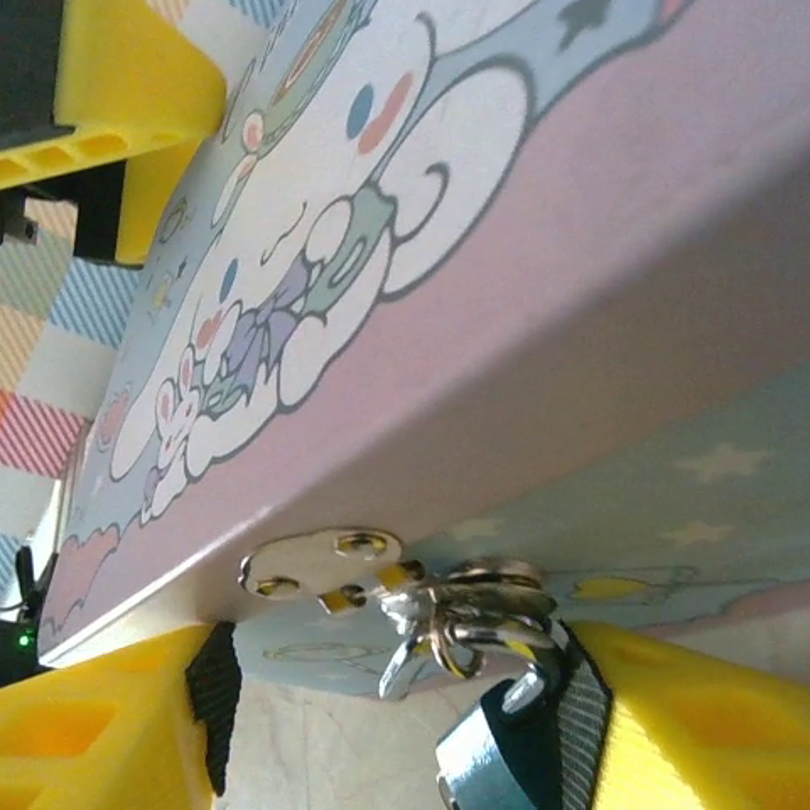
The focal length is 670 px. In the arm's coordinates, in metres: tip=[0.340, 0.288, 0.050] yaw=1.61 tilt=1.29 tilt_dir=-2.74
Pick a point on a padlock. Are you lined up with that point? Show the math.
Padlock: pixel (485, 768)
Where the gripper would land if it went straight down: (387, 657)
Offset right in the picture ≈ 0.000 m
Offset up in the picture ≈ -0.013 m
Picture right, in the arm's axes = (cos(yaw), sin(yaw)) = (cos(1.61), sin(1.61)) = (-0.039, 0.999)
Picture up, in the arm's axes = (-sin(yaw), cos(yaw)) = (-0.999, -0.039)
Move = offset right × picture right + offset up × picture up = 0.000 × (-0.039, 0.999) + (-0.013) × (-0.999, -0.039) = (0.013, 0.001) m
New position = tip + move = (0.340, 0.288) + (0.013, 0.001) = (0.353, 0.289) m
Distance to move = √(0.013² + 0.001²) = 0.013 m
Lined up (within 0.02 m)? 0.013 < 0.02, so yes
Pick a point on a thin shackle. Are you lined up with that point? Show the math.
Thin shackle: pixel (493, 638)
Where the gripper would land if it went straight down: (387, 657)
Offset right in the picture ≈ 0.019 m
Offset up in the picture ≈ -0.003 m
Picture right, in the arm's axes = (cos(yaw), sin(yaw)) = (cos(1.61), sin(1.61)) = (-0.039, 0.999)
Picture up, in the arm's axes = (-sin(yaw), cos(yaw)) = (-0.999, -0.039)
Move = offset right × picture right + offset up × picture up = 0.019 × (-0.039, 0.999) + (-0.003) × (-0.999, -0.039) = (0.002, 0.019) m
New position = tip + move = (0.340, 0.288) + (0.002, 0.019) = (0.342, 0.307) m
Distance to move = √(0.002² + 0.019²) = 0.019 m
Lined up (within 0.02 m)? 0.019 < 0.02, so yes
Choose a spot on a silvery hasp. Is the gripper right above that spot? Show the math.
Silvery hasp: pixel (326, 566)
Where the gripper would land if it went straight down: (387, 657)
Offset right in the picture ≈ 0.016 m, after correcting for the viewing angle (in raw pixels, the point is left of the landing spot)
Offset up in the picture ≈ 0.001 m
Picture right, in the arm's axes = (cos(yaw), sin(yaw)) = (cos(1.61), sin(1.61)) = (-0.039, 0.999)
Picture up, in the arm's axes = (-sin(yaw), cos(yaw)) = (-0.999, -0.039)
Move = offset right × picture right + offset up × picture up = 0.016 × (-0.039, 0.999) + 0.001 × (-0.999, -0.039) = (-0.002, 0.016) m
New position = tip + move = (0.340, 0.288) + (-0.002, 0.016) = (0.338, 0.304) m
Distance to move = √((-0.002)² + 0.016²) = 0.016 m
Lined up (within 0.02 m)? 0.016 < 0.02, so yes
